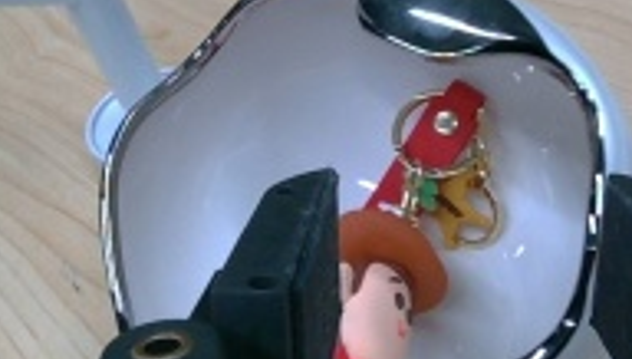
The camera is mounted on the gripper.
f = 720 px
What's the camera's distance to the white bowl @ (192, 166)?
=> approximately 21.3 cm
How far does the spot at pixel (600, 116) lie from the point of view of this shot?
=> approximately 14.0 cm
So how far away from us is the small cowboy figure keychain @ (373, 307) in this picture?
=> approximately 17.6 cm
i need the depth for the spot at pixel (87, 288)
=> approximately 27.9 cm
Could you estimate how far the spot at pixel (544, 153) is from the camera?
=> approximately 20.4 cm
9 cm — is the spot at pixel (465, 298) closer than that to the camera? Write 1 for yes and 0 for no.
=> 0
Which one is closer up, the spot at pixel (357, 248) or the spot at pixel (77, 195)?
=> the spot at pixel (357, 248)
Work out how far the spot at pixel (182, 37) is from the camera's viewpoint.
=> approximately 36.7 cm
